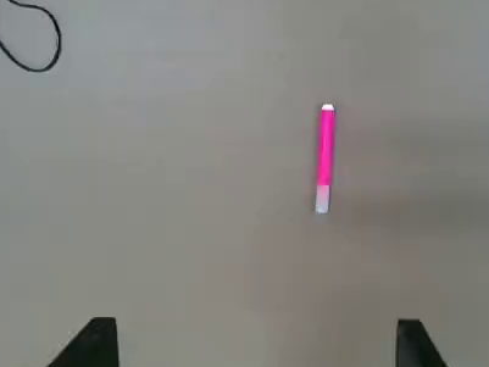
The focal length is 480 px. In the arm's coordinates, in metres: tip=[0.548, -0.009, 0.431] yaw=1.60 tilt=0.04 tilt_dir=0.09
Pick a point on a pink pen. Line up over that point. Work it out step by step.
Pink pen: at (327, 111)
Where the gripper would land: (283, 156)
Error right in the picture ≈ 0.054 m
Error up in the picture ≈ 0.054 m
Picture right, in the arm's axes = (cos(yaw), sin(yaw)) = (cos(1.60), sin(1.60)) = (-0.029, 1.000)
Picture up, in the arm's axes = (-sin(yaw), cos(yaw)) = (-1.000, -0.029)
Move = error right × picture right + error up × picture up = 0.054 × (-0.029, 1.000) + 0.054 × (-1.000, -0.029) = (-0.056, 0.052) m
Target = tip + move = (0.548, -0.009) + (-0.056, 0.052) = (0.492, 0.043) m
Distance to move = √((-0.056)² + 0.052²) = 0.076 m
Lined up before moving (within 0.02 m)? 0.076 ≥ 0.02, so no
